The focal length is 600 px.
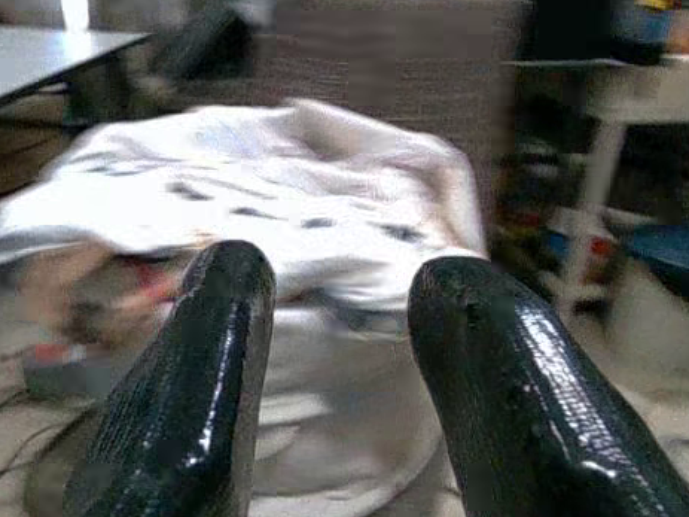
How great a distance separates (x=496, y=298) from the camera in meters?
0.081

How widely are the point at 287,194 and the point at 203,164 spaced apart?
93 mm

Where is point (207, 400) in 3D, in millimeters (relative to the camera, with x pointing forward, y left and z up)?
(62, 14, -14)

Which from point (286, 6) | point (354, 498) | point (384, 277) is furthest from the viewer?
point (286, 6)

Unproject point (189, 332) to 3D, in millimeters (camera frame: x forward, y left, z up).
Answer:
(69, 18, -9)

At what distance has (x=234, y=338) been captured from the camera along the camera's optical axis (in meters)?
0.070

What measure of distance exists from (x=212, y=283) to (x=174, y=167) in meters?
0.545

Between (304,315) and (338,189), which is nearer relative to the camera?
(304,315)

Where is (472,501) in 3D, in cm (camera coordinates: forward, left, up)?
(7.9, -1.6, -3.0)

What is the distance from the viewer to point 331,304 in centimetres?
41.8

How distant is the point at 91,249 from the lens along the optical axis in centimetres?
43.0

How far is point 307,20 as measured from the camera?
854 mm

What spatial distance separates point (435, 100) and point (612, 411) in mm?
787

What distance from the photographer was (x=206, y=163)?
606 mm

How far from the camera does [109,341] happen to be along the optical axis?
0.420 meters

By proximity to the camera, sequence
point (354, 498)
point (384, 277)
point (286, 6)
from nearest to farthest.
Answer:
1. point (384, 277)
2. point (354, 498)
3. point (286, 6)

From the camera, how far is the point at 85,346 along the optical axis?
1.402 feet

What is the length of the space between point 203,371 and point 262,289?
2.5cm

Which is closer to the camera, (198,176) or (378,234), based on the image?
(378,234)

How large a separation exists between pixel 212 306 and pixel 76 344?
402 millimetres

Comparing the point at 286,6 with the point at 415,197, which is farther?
the point at 286,6

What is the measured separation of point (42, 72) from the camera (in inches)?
37.99
